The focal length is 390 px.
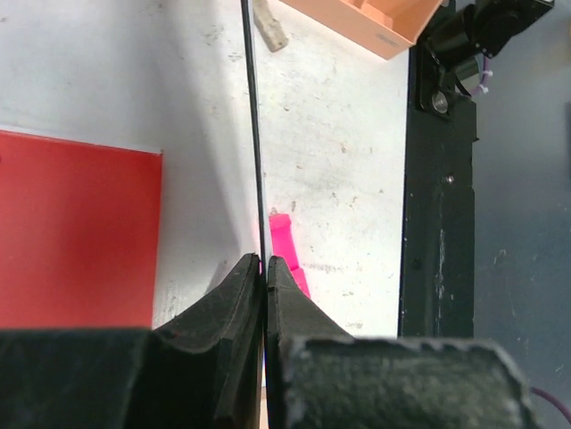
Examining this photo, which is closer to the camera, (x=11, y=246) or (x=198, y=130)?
(x=11, y=246)

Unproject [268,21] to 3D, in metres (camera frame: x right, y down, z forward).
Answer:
(-0.017, -0.200, 0.400)

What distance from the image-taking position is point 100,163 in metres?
0.29

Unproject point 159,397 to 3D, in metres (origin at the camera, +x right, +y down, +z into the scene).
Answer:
(-0.013, 0.019, 0.040)

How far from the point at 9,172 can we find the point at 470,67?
1.878 ft

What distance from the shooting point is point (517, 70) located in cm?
65.6

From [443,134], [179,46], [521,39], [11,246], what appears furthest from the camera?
[521,39]

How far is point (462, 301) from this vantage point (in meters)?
0.51

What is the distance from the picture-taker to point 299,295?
100 mm

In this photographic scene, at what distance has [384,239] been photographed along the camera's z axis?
45.6 centimetres

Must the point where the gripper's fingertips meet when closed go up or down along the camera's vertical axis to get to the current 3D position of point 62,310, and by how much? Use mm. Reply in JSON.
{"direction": "down", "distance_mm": 51}

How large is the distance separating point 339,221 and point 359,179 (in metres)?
0.06

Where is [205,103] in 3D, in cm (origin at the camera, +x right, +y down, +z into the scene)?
(-7.5, -10.4, 36.2)

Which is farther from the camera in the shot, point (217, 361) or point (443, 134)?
point (443, 134)

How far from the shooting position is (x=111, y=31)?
12.77 inches

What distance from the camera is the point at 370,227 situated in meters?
0.45

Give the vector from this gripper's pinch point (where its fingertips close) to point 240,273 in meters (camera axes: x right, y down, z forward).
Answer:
(-0.006, -0.001, -0.029)

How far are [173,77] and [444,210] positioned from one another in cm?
37.4

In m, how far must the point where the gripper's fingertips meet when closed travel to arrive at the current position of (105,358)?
0.12

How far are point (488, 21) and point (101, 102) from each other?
0.42 metres

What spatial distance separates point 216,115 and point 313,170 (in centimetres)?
11.8

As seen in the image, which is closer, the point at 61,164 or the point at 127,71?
the point at 61,164

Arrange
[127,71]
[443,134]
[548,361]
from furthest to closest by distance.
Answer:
1. [548,361]
2. [443,134]
3. [127,71]

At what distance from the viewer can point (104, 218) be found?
11.53 inches

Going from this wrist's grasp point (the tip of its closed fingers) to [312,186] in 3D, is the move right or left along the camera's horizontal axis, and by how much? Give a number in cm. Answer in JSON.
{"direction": "right", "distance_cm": 3.7}

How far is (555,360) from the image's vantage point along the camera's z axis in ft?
2.01

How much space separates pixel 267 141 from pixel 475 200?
0.33 m
